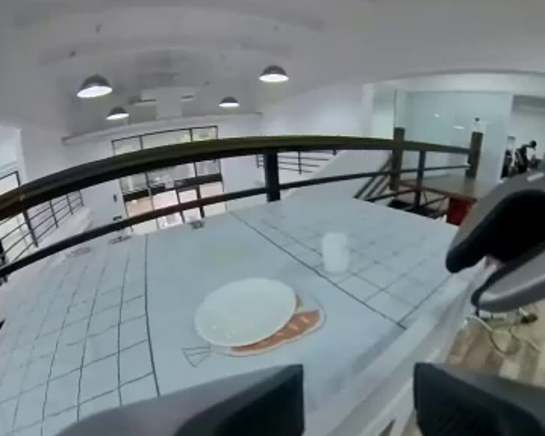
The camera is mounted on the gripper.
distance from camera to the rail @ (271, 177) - 109.3 centimetres
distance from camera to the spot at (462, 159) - 261.8 centimetres
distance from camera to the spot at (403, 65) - 280.9 centimetres
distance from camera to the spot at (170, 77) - 461.8 centimetres
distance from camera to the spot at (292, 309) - 31.7 centimetres
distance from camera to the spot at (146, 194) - 612.0 centimetres
